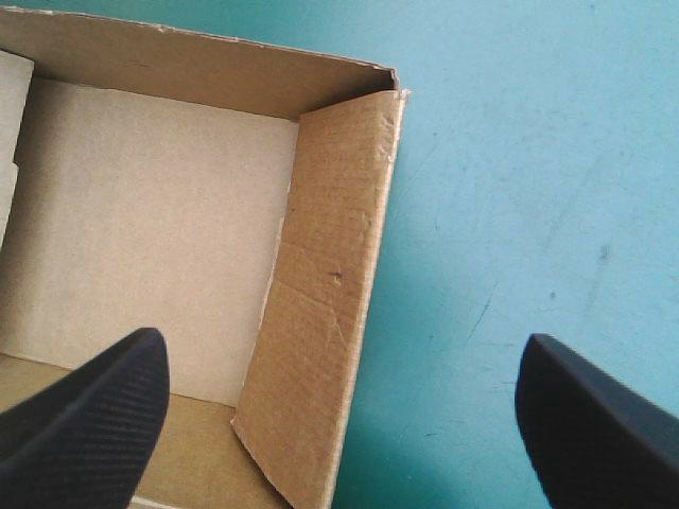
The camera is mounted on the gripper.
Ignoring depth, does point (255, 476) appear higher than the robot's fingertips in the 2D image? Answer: No.
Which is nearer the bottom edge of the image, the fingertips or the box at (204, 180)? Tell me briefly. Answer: The fingertips are nearer the bottom of the image than the box at (204, 180).
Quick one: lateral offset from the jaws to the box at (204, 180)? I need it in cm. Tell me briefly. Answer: Measured left/right from the fingertips, the box at (204, 180) sits 8.4cm to the left.
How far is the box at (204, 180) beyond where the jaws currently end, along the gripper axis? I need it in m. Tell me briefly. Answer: Looking down the gripper's axis, the fingertips are behind the box at (204, 180) by 0.209m.
